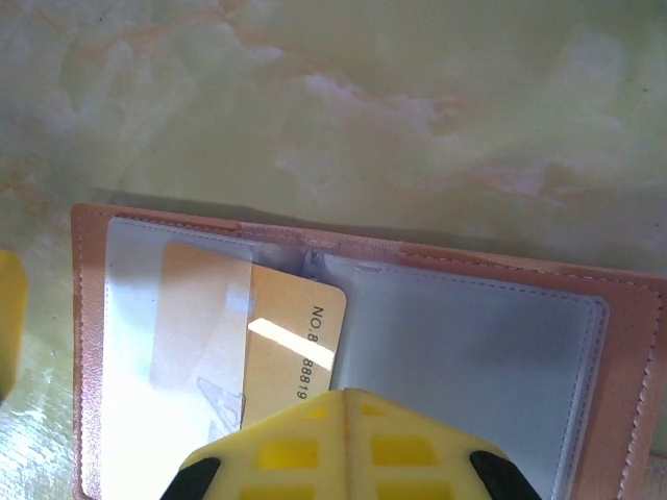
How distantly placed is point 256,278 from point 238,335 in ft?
0.060

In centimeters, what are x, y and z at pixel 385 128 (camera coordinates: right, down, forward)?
(1.2, -3.0, 10.1)

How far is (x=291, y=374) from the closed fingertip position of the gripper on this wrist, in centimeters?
2.5

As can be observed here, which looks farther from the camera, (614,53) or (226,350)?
(226,350)

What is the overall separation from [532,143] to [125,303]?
12.5 centimetres

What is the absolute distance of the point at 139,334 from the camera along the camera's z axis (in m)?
0.129

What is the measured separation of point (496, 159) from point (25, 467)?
19.7 centimetres

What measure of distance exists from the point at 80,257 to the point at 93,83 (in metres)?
0.056

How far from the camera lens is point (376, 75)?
0.330 feet

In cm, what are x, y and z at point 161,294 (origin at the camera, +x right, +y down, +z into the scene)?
(-5.4, 1.3, 12.4)

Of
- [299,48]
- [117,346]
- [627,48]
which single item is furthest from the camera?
[117,346]

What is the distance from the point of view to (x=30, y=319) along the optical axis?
0.473 ft

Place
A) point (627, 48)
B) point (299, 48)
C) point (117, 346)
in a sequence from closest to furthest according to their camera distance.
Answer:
point (627, 48) → point (299, 48) → point (117, 346)

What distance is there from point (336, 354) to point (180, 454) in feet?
0.216

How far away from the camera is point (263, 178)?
11.2 centimetres

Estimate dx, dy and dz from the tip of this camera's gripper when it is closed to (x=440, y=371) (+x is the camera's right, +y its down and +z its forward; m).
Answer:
(0.024, -0.006, 0.009)

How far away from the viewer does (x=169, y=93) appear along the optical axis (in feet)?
0.387

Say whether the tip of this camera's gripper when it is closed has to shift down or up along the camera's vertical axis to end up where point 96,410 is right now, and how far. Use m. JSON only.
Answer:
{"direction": "down", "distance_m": 0.019}

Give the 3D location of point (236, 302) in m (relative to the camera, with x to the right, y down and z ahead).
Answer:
(-0.029, 0.015, 0.116)

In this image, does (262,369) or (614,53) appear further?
(262,369)

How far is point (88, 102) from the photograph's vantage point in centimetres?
12.7

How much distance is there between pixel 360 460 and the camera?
0.062m

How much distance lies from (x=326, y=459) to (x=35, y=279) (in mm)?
132

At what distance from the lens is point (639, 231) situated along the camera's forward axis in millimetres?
88

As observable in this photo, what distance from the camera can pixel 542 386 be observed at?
96 millimetres

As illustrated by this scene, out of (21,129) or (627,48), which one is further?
(21,129)

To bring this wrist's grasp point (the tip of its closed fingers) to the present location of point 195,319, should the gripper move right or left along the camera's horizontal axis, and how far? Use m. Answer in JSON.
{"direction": "left", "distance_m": 0.044}
